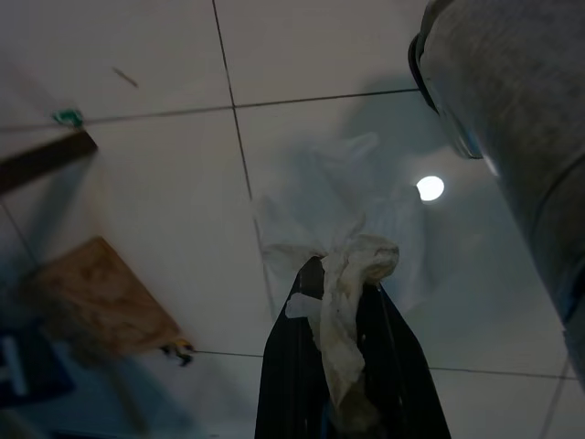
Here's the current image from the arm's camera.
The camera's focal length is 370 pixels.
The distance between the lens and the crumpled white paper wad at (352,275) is 7.9cm.
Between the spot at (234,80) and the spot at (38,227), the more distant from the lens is the spot at (38,227).
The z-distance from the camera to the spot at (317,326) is 7.4cm.
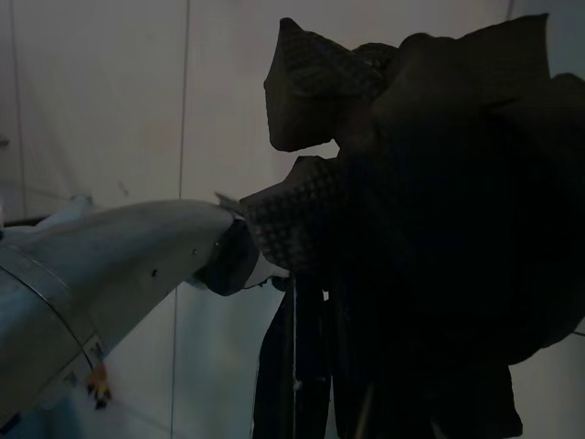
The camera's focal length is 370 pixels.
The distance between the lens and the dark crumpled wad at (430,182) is 6.4cm.
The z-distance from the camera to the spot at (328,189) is 7.7cm.
